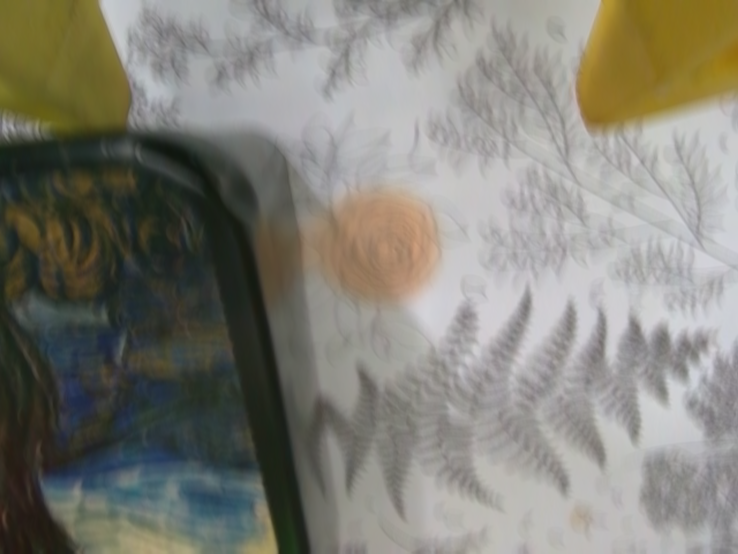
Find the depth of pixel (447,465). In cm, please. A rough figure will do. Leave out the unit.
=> 19
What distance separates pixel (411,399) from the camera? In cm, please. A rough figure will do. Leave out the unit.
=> 17
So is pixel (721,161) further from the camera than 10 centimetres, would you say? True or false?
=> true
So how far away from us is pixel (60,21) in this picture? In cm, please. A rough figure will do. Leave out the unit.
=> 7
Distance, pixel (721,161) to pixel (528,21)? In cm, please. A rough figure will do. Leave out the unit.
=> 8
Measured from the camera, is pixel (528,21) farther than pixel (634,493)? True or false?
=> false
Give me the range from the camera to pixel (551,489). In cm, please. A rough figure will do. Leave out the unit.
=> 20
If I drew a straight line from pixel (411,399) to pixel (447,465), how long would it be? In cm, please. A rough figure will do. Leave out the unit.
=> 4
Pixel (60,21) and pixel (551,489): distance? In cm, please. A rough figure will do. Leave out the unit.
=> 23
